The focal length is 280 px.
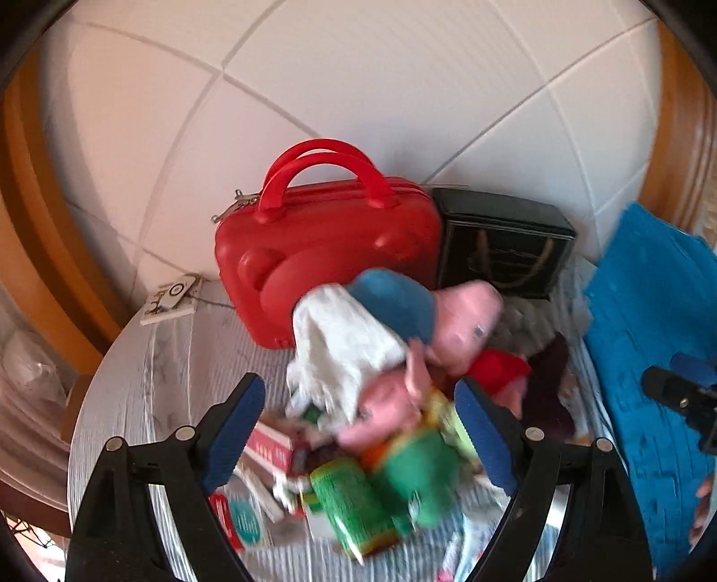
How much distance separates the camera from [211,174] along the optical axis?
37.5 cm

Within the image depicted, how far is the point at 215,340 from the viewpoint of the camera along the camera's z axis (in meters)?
0.424

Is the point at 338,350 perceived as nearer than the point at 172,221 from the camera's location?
Yes

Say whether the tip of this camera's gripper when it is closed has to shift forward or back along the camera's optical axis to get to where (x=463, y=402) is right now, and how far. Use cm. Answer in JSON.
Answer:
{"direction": "back", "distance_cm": 2.8}

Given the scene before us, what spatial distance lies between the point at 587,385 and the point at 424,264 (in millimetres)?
334

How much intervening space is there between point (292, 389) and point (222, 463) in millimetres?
227

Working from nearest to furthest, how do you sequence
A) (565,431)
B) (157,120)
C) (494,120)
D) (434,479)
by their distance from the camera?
1. (434,479)
2. (565,431)
3. (157,120)
4. (494,120)

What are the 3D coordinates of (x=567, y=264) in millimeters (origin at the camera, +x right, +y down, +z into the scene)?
(508, -88, 520)

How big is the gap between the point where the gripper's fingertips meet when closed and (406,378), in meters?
0.126

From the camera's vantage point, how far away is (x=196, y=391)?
1.167 ft

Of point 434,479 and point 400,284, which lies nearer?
point 434,479

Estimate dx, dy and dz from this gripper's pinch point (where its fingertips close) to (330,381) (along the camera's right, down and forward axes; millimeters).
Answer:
(-23, 34, 97)

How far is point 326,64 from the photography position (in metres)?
0.286

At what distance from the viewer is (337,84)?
311 millimetres

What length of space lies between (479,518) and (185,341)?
521 mm

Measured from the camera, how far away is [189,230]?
17.19 inches

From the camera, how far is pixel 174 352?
1.331 feet

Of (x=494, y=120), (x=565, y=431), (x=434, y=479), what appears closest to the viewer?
(x=434, y=479)

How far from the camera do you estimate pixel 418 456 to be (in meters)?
0.198

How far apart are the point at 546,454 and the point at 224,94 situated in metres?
0.491

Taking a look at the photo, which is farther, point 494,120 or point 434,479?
point 494,120

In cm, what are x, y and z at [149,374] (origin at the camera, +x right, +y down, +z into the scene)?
(-36.3, 12.9, 36.9)

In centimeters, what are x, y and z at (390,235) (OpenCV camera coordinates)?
(3.4, -6.8, 27.9)

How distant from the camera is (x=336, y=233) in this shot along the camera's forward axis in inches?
10.77

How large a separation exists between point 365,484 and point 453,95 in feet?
1.740

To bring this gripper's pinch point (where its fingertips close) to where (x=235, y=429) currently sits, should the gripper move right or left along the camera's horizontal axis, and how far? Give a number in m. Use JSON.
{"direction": "left", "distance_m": 0.042}

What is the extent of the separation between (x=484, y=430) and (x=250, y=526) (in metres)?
0.300
